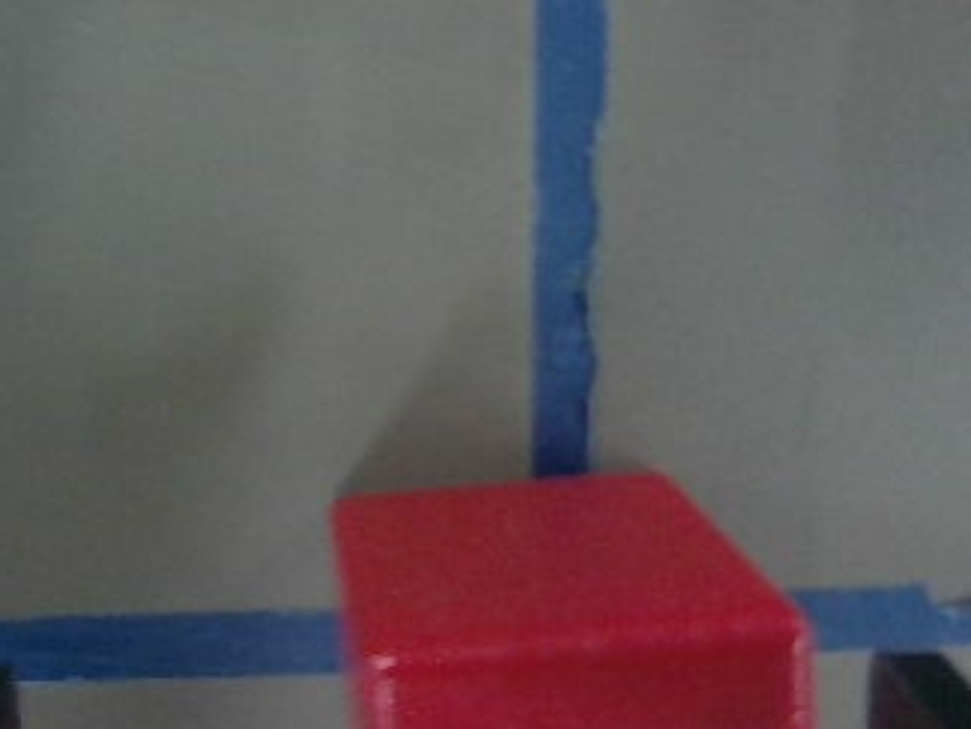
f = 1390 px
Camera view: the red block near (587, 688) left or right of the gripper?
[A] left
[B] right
[B]
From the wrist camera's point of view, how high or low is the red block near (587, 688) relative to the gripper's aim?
0.3 cm up
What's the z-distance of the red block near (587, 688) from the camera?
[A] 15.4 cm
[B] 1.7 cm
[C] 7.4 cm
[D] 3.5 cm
[A]
